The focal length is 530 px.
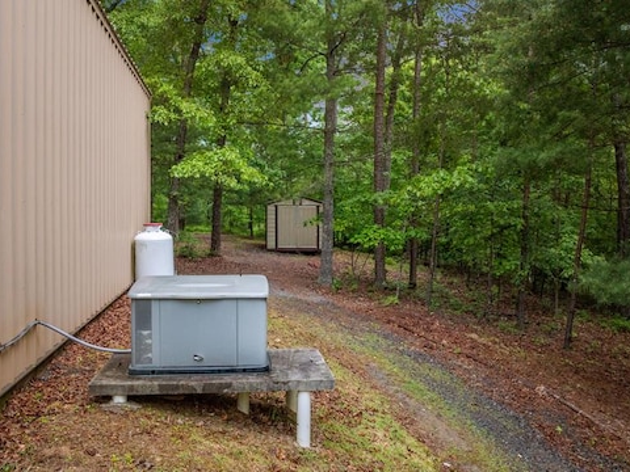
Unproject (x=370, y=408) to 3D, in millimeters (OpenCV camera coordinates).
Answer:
(529, 1651, 5068)

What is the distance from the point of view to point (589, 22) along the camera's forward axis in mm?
7515

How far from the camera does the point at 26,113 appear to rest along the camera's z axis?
3524mm

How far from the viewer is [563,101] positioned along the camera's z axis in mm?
8197

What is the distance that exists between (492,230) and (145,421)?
28.9 feet

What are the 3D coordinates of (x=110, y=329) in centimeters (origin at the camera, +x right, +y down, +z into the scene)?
(-213, 98, 539)

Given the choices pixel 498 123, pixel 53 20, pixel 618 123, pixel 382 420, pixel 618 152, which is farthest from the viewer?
pixel 618 152

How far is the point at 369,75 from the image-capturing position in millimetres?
13037

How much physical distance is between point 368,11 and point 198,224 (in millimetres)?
20380

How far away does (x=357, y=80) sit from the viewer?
11.8 meters

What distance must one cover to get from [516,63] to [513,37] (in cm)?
39

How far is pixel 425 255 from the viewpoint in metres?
18.8

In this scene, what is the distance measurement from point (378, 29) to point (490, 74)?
10.9 feet

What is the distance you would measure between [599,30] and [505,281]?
7.91 m

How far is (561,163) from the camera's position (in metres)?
8.03

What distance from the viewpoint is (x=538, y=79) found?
836 centimetres

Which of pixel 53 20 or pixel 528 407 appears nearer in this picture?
pixel 53 20

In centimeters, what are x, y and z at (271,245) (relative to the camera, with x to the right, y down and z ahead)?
(-173, 39, 2055)

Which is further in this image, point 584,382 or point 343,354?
point 584,382

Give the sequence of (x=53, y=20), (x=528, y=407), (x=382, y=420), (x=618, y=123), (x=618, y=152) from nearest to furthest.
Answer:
(x=53, y=20), (x=382, y=420), (x=528, y=407), (x=618, y=123), (x=618, y=152)

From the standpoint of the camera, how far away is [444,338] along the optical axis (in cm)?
906

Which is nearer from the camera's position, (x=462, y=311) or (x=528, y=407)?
(x=528, y=407)

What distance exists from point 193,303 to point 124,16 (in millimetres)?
11653
